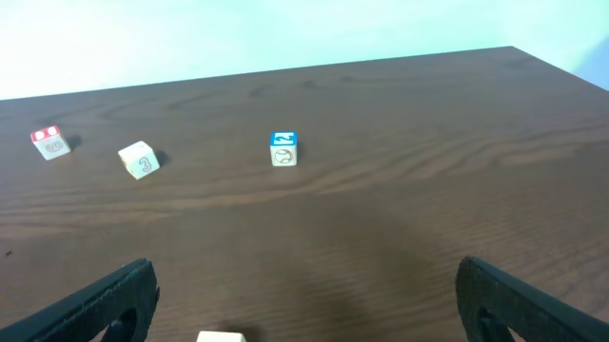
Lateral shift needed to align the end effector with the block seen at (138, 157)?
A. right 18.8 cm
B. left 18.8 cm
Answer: B.
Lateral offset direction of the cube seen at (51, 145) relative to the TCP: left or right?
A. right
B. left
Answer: B.
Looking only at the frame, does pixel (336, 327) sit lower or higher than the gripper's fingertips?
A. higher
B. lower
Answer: B.
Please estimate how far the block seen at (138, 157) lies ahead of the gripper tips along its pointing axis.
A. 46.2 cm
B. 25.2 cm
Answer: B.
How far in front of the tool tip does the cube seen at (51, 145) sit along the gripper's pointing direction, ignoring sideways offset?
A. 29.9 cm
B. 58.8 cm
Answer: A.
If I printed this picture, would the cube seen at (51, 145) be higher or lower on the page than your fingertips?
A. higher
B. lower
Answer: A.
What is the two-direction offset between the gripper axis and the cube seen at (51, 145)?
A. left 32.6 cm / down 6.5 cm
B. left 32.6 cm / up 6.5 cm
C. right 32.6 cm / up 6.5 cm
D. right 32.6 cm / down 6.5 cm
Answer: A.
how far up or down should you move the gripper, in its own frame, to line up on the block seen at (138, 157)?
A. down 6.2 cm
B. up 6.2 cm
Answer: A.
